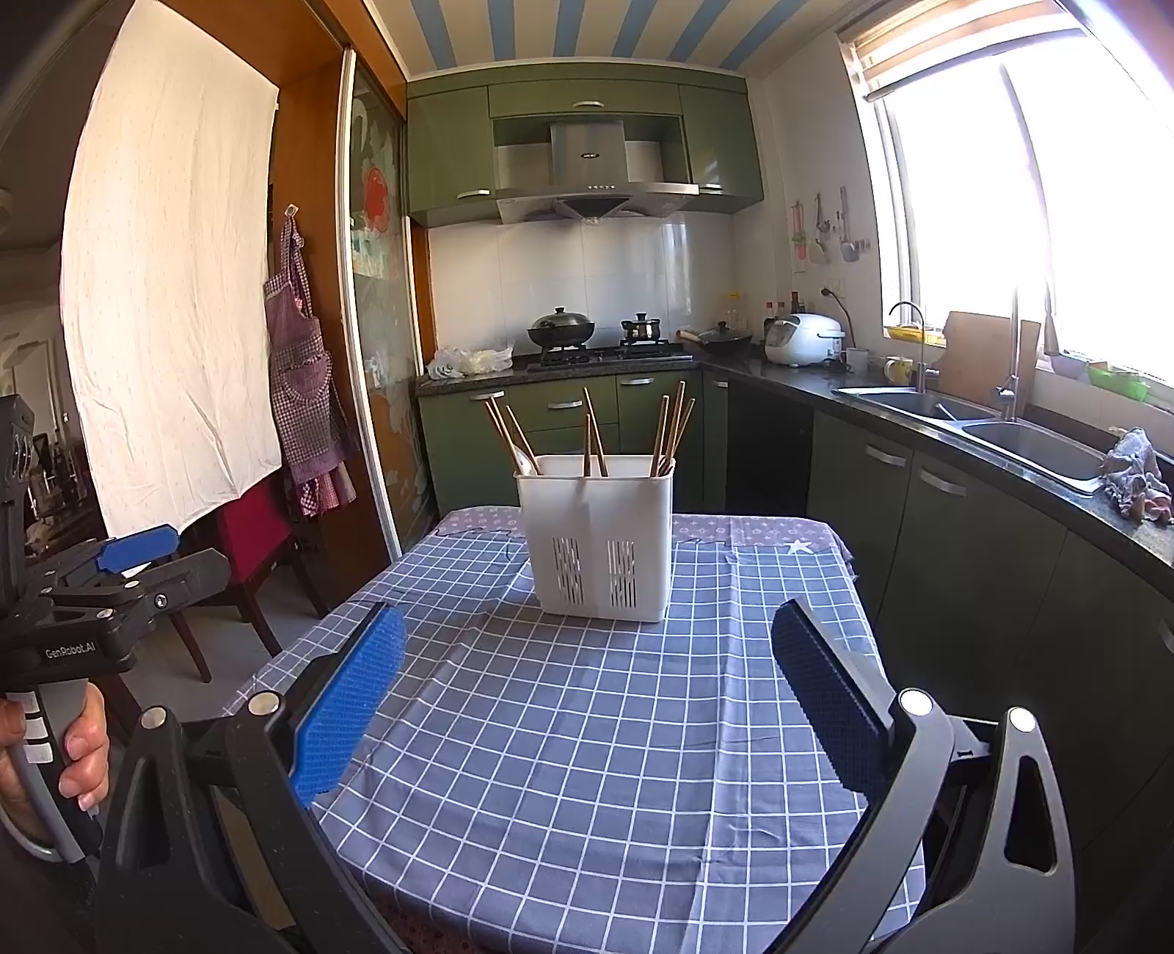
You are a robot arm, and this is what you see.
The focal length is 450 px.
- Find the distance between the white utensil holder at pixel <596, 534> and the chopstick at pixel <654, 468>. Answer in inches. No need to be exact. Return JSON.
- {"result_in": 3}
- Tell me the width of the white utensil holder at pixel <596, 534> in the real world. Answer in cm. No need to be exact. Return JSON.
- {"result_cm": 14}
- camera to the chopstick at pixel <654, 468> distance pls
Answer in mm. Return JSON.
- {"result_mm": 398}
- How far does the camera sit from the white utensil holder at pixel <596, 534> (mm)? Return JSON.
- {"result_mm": 411}
